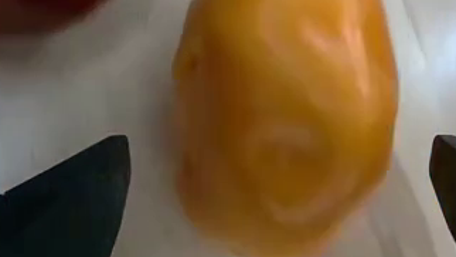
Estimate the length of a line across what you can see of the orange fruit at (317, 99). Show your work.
Physical size: about 5.7 cm
Opposite edges: (176, 105), (396, 96)
Apparent size = sqrt((396 - 176)^2 + (105 - 96)^2) = 220 px
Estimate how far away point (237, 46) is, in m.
0.107
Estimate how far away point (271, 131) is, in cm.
10.2
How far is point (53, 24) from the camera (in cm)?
10.7
